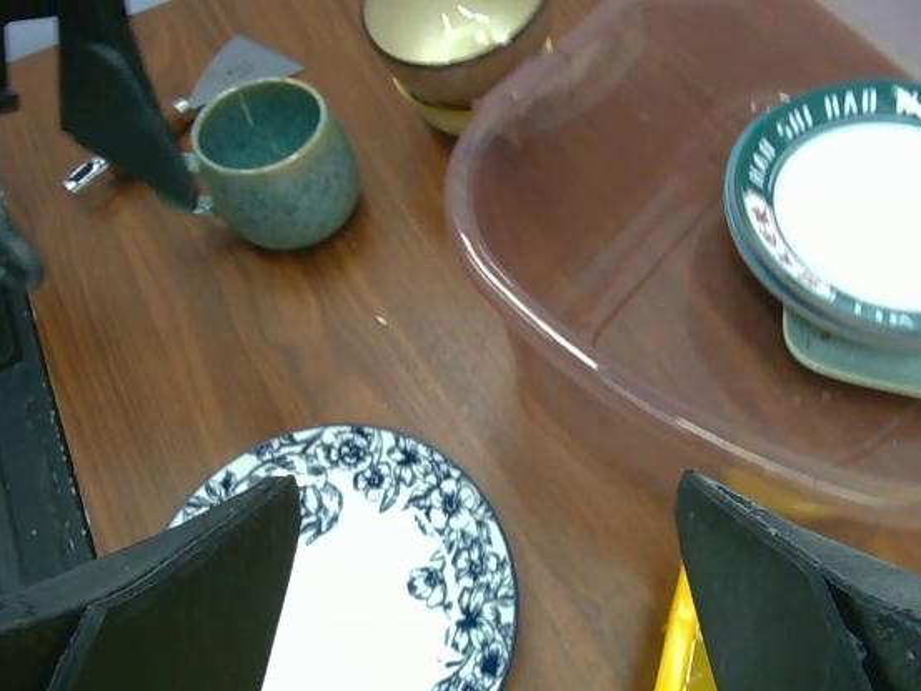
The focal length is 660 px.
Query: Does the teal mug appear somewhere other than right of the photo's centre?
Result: yes
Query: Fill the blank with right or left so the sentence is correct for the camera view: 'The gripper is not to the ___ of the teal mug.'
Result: left
